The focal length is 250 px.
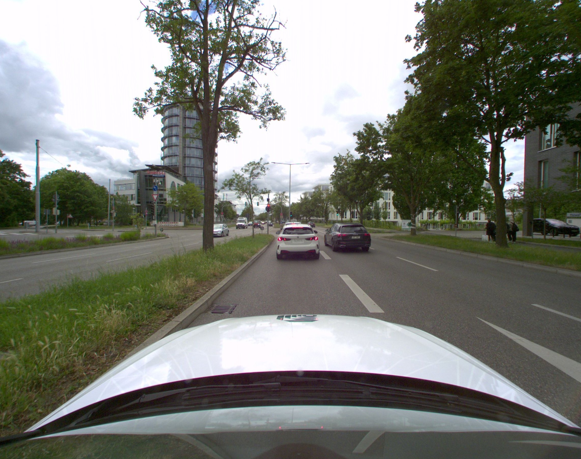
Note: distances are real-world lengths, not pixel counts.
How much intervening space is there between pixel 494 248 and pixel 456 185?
25711 mm

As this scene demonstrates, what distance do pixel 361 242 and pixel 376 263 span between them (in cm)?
263

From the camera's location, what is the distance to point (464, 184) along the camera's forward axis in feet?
111

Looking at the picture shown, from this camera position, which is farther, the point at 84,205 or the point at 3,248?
the point at 84,205

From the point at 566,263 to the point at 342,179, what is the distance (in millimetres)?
28809

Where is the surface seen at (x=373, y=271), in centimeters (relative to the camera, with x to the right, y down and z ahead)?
(252, 125, 745)

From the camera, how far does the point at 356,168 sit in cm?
2098

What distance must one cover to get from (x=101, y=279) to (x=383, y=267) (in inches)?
302

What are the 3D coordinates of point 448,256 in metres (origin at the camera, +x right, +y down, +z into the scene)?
(6.68, 1.12, 10.35)

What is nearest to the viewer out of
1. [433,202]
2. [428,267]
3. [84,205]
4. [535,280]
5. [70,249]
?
[535,280]

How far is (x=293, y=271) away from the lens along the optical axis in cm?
771

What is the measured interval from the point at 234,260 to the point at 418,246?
10.9m

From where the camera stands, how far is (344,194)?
118 ft

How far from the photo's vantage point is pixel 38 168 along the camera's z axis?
31.3 meters

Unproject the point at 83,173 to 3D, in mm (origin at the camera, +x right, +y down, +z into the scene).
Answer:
(-51022, -13651, 61058)

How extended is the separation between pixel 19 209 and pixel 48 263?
261 ft

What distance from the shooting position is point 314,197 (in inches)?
2593

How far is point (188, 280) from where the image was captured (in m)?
5.53

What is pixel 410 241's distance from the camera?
16.2 meters

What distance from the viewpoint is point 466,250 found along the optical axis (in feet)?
35.6

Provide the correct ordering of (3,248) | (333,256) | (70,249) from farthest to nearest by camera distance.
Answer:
(70,249) → (3,248) → (333,256)

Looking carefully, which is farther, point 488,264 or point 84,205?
point 84,205

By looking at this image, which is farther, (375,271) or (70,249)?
(70,249)
